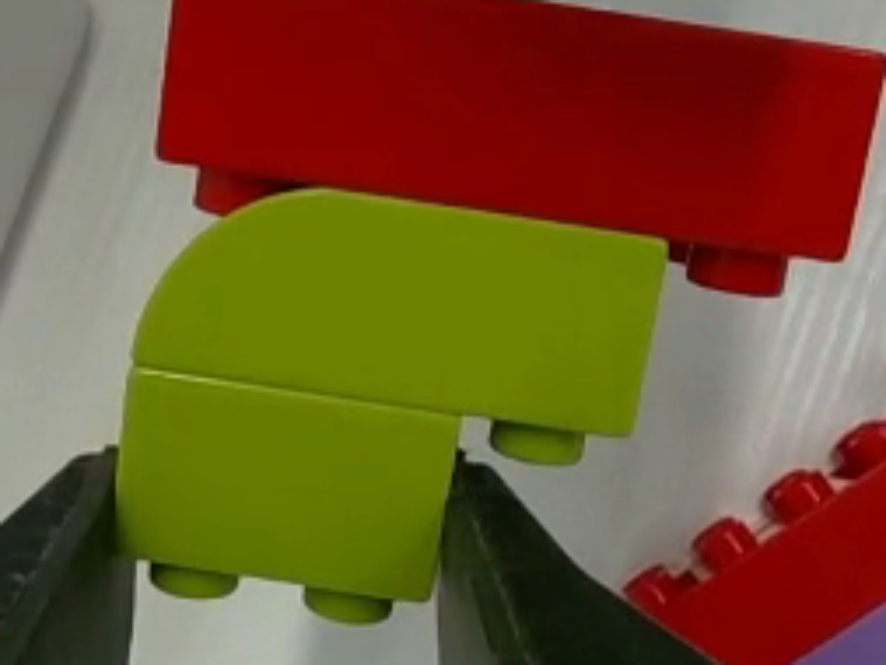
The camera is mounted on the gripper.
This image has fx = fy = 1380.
Should a planner that only sees the left half of the picture be able to grasp the lime green brick at x=243, y=477? -> yes
To hide the lime green brick at x=243, y=477, which half of the photo should you cover, the left or right? -> left
